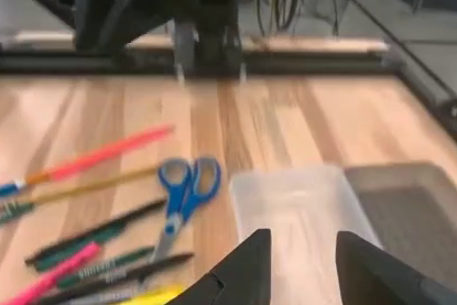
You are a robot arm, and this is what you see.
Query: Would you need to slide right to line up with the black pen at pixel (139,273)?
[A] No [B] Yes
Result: A
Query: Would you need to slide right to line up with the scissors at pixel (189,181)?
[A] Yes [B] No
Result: B
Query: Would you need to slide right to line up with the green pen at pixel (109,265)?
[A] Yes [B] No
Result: B
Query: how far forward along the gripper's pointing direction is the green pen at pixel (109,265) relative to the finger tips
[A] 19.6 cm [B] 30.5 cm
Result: A
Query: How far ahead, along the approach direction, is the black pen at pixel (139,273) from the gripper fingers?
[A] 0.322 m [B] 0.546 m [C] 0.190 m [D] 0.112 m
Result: C
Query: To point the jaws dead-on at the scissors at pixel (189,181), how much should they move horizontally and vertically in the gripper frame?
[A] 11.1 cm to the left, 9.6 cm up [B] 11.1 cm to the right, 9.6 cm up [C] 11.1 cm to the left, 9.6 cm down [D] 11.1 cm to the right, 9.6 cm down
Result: C
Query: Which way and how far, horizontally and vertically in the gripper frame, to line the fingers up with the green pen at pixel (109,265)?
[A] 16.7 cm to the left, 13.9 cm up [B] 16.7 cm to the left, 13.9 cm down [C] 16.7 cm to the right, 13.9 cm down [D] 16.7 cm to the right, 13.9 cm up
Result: B
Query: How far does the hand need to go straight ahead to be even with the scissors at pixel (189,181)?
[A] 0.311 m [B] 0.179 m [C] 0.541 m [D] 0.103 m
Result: A
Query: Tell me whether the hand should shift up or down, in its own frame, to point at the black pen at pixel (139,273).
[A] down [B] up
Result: A
